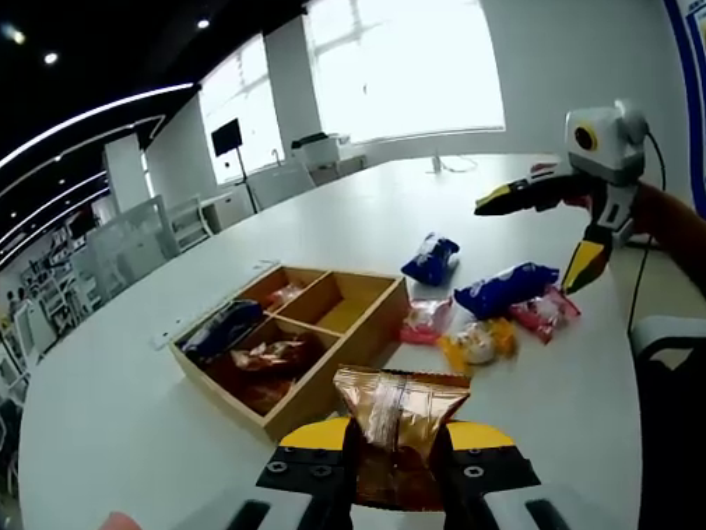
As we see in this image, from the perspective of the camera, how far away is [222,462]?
0.187 m

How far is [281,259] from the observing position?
0.589 meters

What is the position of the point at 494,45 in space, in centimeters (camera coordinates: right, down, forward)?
(97.9, -169.9, 156.2)

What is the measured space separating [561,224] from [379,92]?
2388mm

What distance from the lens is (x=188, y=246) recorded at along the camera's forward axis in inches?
109.61

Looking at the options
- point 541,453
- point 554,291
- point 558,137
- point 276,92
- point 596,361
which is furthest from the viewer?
point 276,92

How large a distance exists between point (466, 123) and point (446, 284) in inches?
86.82

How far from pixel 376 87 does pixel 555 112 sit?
1536 mm

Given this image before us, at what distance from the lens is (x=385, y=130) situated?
2.481m

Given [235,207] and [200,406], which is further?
[235,207]

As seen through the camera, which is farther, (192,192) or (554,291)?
(192,192)

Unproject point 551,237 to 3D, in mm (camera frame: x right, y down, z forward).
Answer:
(331, -53, 411)

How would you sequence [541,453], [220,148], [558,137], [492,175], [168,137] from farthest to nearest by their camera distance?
[168,137] → [220,148] → [558,137] → [492,175] → [541,453]

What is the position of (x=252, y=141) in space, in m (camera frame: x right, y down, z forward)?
(-1.339, -1.590, 3.419)

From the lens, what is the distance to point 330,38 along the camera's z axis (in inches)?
88.93

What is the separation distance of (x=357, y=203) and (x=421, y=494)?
88.0 cm

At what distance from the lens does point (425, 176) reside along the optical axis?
1.151 m

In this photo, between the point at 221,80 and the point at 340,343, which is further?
the point at 221,80

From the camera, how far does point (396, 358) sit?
0.851 feet

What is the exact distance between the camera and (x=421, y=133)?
7.517ft

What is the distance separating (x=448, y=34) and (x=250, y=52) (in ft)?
7.933

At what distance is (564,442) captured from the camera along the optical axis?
0.432ft

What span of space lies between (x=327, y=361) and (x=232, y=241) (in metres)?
0.768
